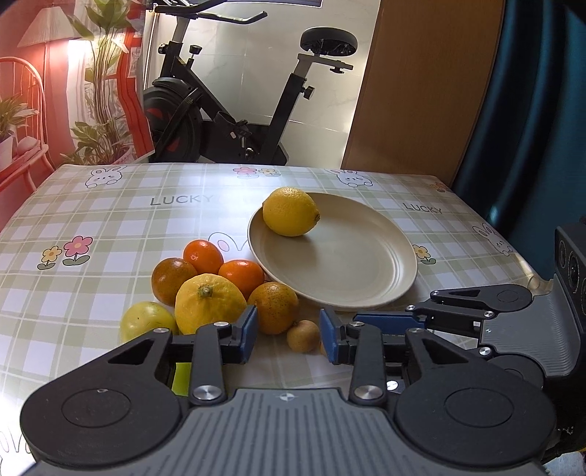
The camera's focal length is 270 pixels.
Operator: Which direction should the green fruit located at x=145, y=316 be pushed, away from the camera or toward the camera, so it ends up the same distance from the lens as the yellow-green fruit located at x=289, y=212?
[a] toward the camera
[b] away from the camera
Robot: [b]
Operator: Suppose a bug flipped the camera feed horizontally. Would the green fruit located at x=145, y=316 then show up to the right or left of the yellow-green fruit located at x=289, y=212?
[a] left
[b] right
Robot: [b]
